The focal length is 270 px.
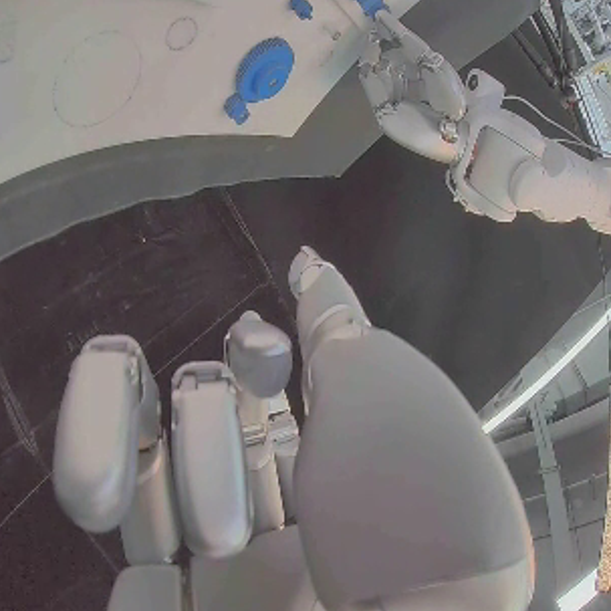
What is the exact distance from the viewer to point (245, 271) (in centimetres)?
110.9

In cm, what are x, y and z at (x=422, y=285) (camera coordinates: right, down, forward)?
(49.0, -7.8, 108.8)

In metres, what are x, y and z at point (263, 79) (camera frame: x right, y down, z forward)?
(-0.045, -0.183, 0.245)

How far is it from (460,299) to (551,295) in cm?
52.2

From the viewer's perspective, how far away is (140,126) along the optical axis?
0.212 meters

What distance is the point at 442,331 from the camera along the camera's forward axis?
1.130m

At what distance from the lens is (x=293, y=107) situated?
36.7cm

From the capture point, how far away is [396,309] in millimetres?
1133

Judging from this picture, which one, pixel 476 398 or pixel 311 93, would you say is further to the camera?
pixel 476 398

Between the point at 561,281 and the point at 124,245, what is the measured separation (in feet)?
6.033

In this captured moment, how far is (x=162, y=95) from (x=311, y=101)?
0.792ft

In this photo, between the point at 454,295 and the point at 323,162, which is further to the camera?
the point at 454,295

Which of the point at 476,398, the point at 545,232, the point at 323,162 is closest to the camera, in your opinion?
the point at 323,162

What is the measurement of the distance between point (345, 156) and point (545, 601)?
310.6cm

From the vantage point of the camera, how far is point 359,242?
3.523ft

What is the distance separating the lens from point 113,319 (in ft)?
2.430

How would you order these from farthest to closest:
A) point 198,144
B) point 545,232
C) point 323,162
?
point 545,232 > point 323,162 > point 198,144

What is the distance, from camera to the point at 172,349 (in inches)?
34.34

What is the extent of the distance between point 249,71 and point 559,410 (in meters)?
3.861

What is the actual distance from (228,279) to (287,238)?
0.264 m

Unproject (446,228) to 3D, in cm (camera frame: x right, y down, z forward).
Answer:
(56.0, -26.4, 100.2)

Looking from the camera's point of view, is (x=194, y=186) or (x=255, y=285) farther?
(x=255, y=285)

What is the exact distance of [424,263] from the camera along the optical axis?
3.475 feet
